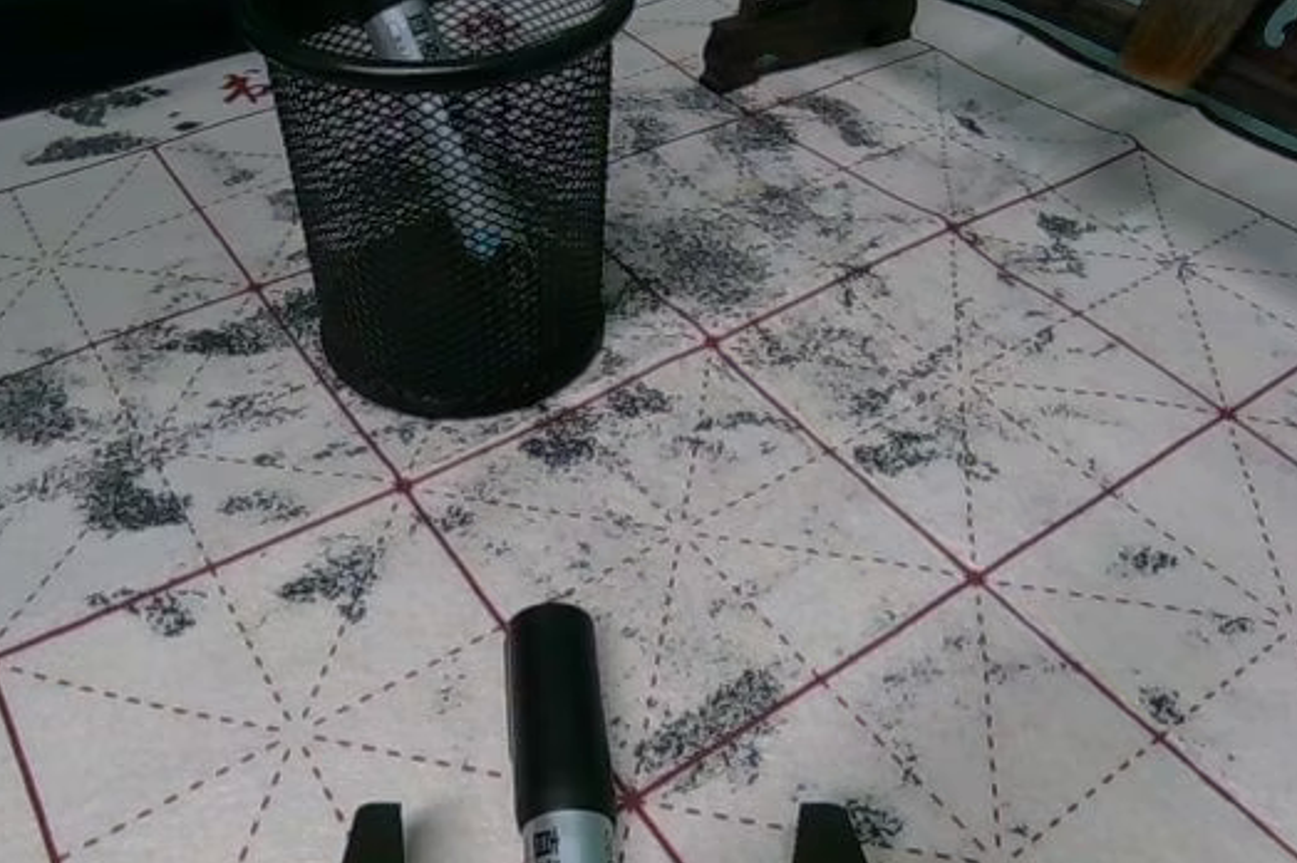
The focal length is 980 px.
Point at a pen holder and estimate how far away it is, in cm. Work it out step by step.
Location: (450, 207)
Edges: (291, 174), (606, 174)
Size in the image = 606 - 291 = 315 px
Real size ≈ 7.5 cm
Distance = focal length × real size / size in the image = 980 × 7.5 / 315 = 23.3 cm
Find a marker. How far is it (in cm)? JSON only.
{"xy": [564, 854], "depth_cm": 17.0}
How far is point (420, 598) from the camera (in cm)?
22.5
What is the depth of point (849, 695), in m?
0.209
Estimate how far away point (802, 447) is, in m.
0.256
